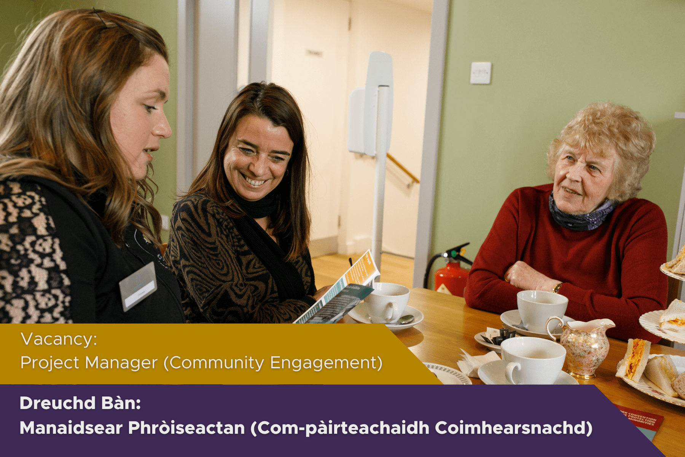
The width across the white teacup at (531, 360) works out to 9 cm.
In reality, the floral cream jug is 10 cm wide.
Taking depth into account, the floral cream jug at (583, 345) and the blue patterned neck scarf at (581, 218) are 64 cm apart.
Of the two, the blue patterned neck scarf at (581, 218) and the floral cream jug, the farther is the blue patterned neck scarf.
The photo places the white teacup at (531, 360) at a depth of 108 cm.
